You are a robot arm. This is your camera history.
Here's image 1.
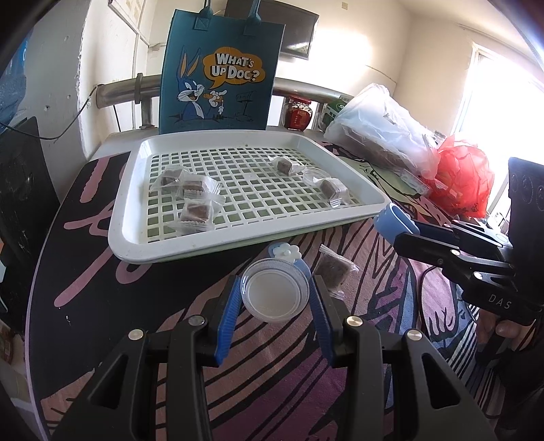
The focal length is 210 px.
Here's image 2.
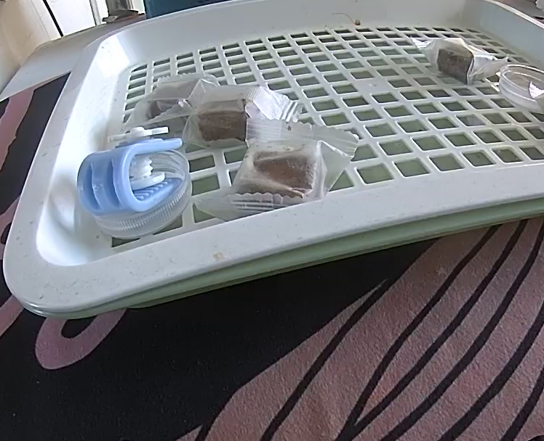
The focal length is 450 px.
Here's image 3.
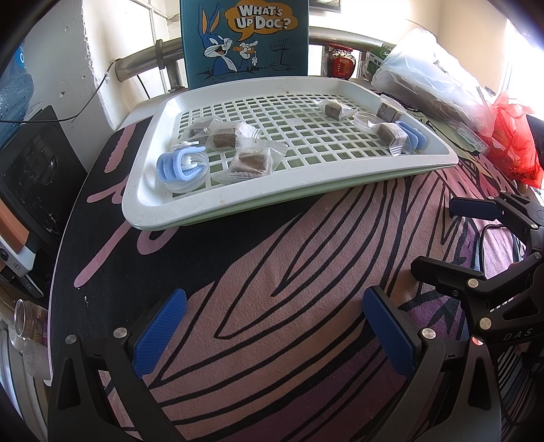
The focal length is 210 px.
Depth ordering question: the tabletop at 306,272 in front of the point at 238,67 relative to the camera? yes
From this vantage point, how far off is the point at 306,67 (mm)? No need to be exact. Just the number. 353
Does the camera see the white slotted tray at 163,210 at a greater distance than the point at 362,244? no
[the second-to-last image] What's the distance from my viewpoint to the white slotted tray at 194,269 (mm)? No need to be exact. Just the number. 107
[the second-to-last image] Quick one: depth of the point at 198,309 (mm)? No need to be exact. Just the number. 144
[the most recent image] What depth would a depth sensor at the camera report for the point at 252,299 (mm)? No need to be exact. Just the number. 113
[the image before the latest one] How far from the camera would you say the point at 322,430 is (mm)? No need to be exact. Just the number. 109
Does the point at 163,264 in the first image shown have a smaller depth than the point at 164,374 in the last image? no
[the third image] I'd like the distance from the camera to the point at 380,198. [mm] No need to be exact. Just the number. 160
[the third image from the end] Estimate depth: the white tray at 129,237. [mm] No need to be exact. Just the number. 136
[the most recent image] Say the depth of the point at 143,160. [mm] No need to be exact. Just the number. 136
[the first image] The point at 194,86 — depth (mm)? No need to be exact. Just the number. 347
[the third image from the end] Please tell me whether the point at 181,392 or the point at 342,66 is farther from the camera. point at 342,66
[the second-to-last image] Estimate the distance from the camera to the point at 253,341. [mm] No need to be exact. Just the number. 132
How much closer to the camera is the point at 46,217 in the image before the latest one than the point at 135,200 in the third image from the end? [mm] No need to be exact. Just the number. 43
